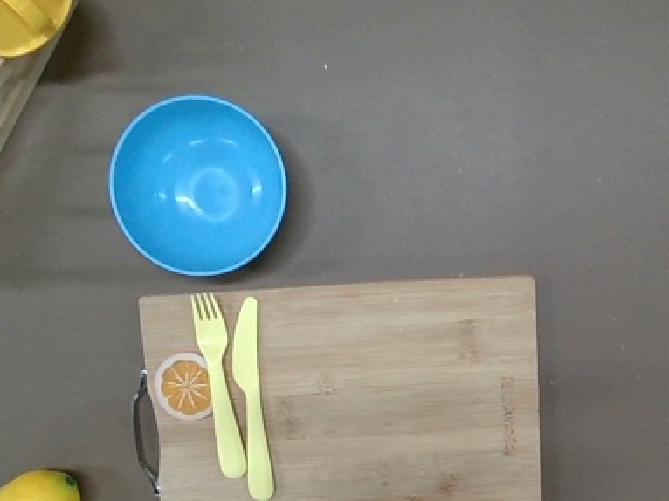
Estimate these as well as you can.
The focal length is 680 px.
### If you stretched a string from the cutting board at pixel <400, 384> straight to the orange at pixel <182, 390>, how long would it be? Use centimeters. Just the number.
18.3

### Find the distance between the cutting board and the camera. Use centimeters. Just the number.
56.9

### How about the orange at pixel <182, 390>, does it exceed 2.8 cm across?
Yes.

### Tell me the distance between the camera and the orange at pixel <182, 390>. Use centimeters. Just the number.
56.6

